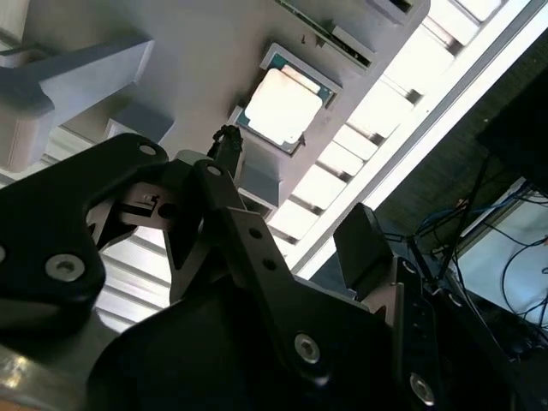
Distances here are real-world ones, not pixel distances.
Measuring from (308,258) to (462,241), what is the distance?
1080 millimetres

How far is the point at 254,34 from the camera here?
0.221 metres

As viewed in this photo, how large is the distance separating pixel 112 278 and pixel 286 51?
0.926ft

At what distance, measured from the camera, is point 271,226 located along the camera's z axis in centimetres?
31.4

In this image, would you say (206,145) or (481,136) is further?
(481,136)

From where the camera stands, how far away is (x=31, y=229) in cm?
6.6

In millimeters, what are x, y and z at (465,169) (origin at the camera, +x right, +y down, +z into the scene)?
(672, -118, 1176)

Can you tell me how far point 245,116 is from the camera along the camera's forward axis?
0.238 m

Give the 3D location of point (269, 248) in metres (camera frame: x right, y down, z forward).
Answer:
(-0.001, 0.012, 0.087)

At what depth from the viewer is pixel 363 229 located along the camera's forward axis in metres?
0.142

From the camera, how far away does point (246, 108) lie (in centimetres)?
23.3

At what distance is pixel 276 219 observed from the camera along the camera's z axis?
0.307 meters

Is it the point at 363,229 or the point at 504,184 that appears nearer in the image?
the point at 363,229

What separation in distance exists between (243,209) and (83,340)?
53 millimetres

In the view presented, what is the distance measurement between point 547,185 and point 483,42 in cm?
86.4

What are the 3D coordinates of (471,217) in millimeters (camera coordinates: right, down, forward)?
(622, 45, 1055)

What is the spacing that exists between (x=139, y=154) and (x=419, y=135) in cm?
22.6

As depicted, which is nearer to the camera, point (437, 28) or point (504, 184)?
point (437, 28)

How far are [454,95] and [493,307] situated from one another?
1.577 meters

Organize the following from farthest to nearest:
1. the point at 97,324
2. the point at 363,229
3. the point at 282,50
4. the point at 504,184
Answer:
the point at 504,184 > the point at 282,50 > the point at 363,229 > the point at 97,324

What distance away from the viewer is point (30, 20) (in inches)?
8.67

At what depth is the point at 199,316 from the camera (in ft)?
0.228

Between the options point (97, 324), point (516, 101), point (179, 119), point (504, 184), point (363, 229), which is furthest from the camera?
point (504, 184)
